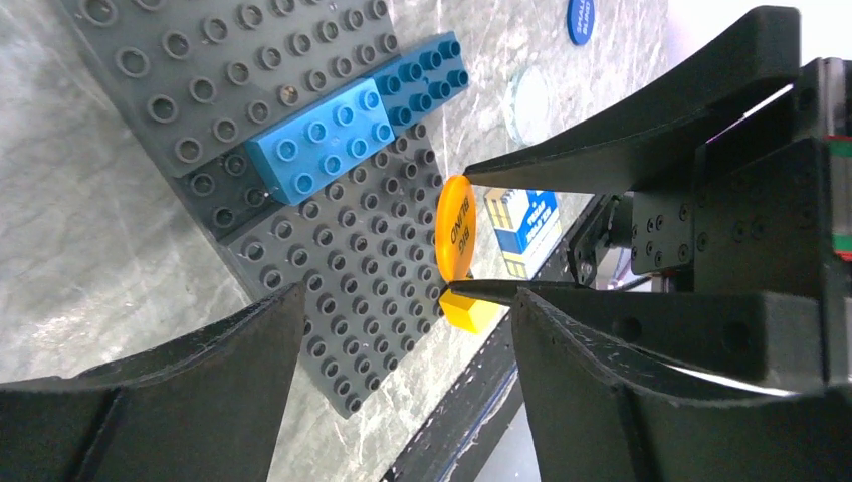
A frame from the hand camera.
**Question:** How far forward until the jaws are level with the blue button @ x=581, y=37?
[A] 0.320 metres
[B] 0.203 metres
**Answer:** [A] 0.320 metres

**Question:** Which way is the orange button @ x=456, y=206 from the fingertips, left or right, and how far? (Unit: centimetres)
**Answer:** Right by 1.9 centimetres.

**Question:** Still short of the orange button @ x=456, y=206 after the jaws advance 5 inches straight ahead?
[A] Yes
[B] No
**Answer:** [B] No

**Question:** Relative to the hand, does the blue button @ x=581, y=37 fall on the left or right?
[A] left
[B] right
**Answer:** [B] right

